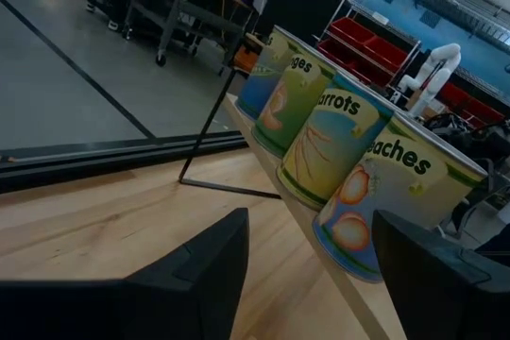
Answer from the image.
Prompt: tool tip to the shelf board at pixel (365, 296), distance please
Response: 110mm, roughly.

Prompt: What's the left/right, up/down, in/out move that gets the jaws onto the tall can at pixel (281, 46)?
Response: The move is 19mm to the left, 71mm up and 253mm forward.

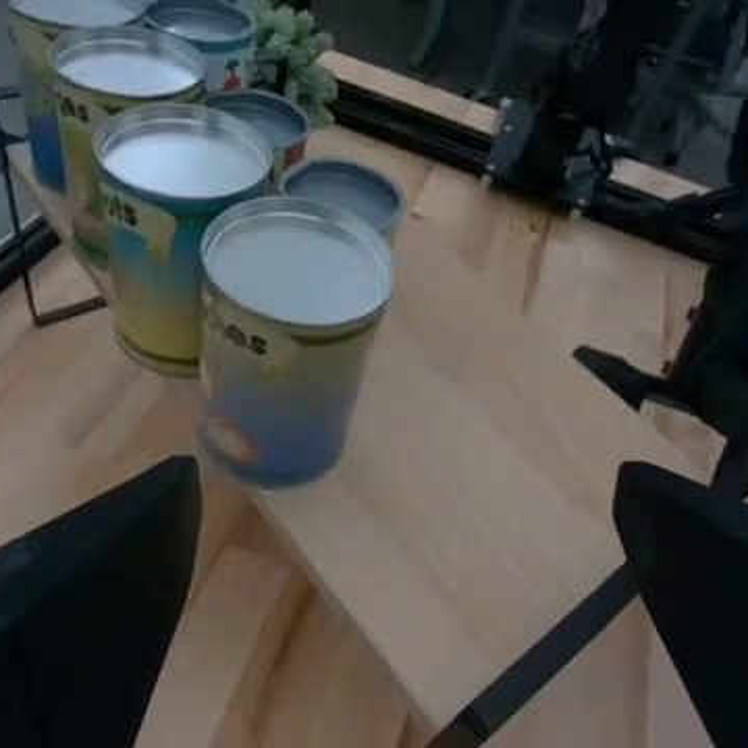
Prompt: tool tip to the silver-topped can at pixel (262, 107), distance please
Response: 333mm, roughly.

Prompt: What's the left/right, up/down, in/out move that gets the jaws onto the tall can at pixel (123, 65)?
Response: The move is 118mm to the left, 86mm up and 233mm forward.

